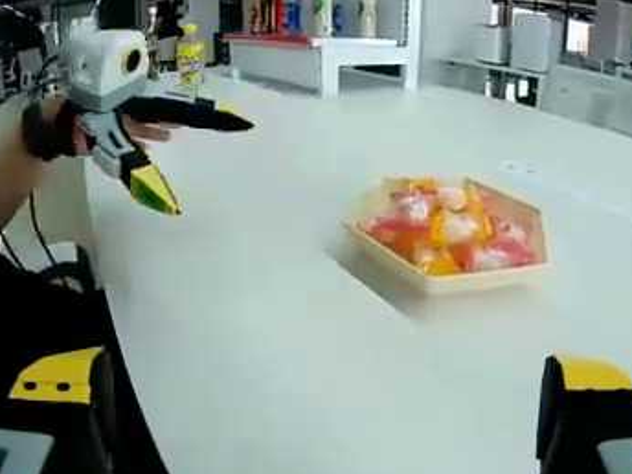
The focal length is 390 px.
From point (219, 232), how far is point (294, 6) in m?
1.117

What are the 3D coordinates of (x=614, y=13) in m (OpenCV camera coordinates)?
(5.171, -3.551, 4.299)

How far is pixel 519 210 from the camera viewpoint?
0.383m

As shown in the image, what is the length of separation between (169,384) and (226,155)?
444 mm

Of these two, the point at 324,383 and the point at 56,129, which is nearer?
the point at 324,383

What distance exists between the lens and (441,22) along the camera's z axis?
2.570 metres

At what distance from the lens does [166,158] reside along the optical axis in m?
0.594

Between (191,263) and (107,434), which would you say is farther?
(191,263)

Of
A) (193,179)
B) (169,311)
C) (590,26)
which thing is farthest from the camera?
(590,26)

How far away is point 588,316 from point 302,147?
0.511 m

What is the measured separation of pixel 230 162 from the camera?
0.583m

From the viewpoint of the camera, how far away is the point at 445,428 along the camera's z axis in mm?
205

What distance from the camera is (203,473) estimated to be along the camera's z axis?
0.592ft

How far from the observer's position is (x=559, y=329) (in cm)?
26.5

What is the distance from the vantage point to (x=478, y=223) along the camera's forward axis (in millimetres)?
363

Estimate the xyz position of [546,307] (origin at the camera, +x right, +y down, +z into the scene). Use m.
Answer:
(0.196, 0.068, 0.289)

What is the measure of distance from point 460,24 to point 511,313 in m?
3.171

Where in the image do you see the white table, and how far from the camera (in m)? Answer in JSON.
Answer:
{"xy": [491, 430], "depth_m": 0.199}
